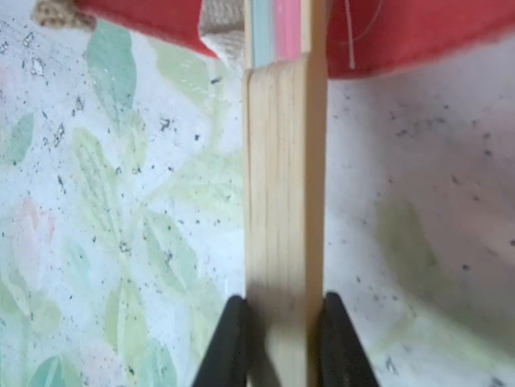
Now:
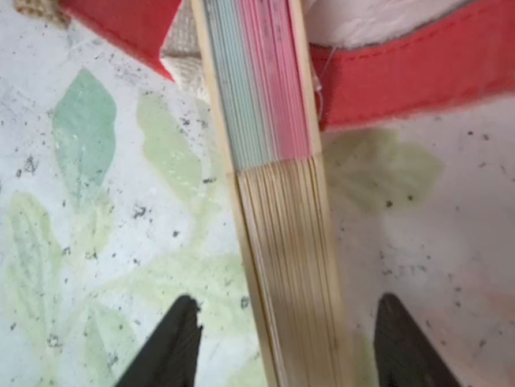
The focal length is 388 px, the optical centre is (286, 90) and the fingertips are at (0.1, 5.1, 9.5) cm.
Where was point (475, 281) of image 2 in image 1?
[507, 123]
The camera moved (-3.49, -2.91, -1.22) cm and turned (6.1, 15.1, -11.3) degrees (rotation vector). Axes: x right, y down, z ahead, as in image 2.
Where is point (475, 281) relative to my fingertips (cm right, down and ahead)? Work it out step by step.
Same point in image 1: (507, 123)
Lens distortion: small
With the camera's turn undone = (507, 123) rotated by (-6.1, -15.1, 11.3) degrees = (377, 190)
Shift in x = 377 - 475 = -98 px
Pixels from centre = 377 - 286 = 91 px
Depth = (focal length * move right - pixels from centre * move ahead) / shift = (388 * (-3.49) - 91 * (-1.22)) / (-98) = (-1354.12 - (-111.02)) / (-98) = -1243.1 / (-98) = 12.7 cm
Right of the camera ~ 6.2 cm
Down from the camera ~ 5.8 cm
Offset = (right, down, depth) - fingertips = (6.2, 5.8, 12.7) - (0.1, 5.1, 9.5) = (6.1, 0.7, 3.2) cm
If I closed now, would that point be between the fingertips? no
